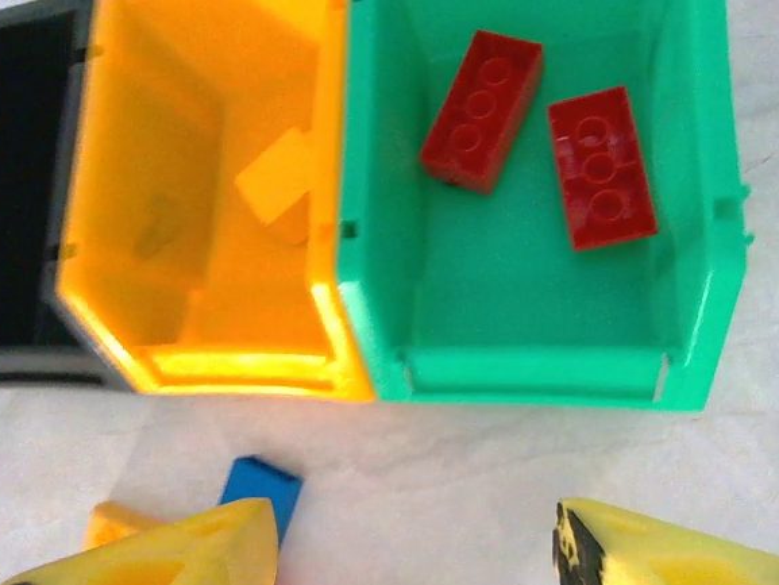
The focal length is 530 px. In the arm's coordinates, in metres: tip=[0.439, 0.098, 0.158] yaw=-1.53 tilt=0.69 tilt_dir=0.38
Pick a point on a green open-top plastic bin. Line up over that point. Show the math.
Green open-top plastic bin: at (533, 372)
Going straight down, the gripper lands at: (502, 466)
Error right in the image ≈ 0.017 m
Error up in the image ≈ 0.035 m
Image right, in the arm's axes = (cos(yaw), sin(yaw)) = (cos(-1.53), sin(-1.53)) = (0.041, -0.999)
Image up, in the arm's axes = (-sin(yaw), cos(yaw)) = (0.999, 0.041)
Move = error right × image right + error up × image up = 0.017 × (0.041, -0.999) + 0.035 × (0.999, 0.041) = (0.036, -0.016) m
Goal = tip + move = (0.439, 0.098) + (0.036, -0.016) = (0.475, 0.082) m
Length of the move = √(0.036² + (-0.016)²) = 0.039 m
Lined up to begin with (within 0.02 m)? 0.039 ≥ 0.02, so no
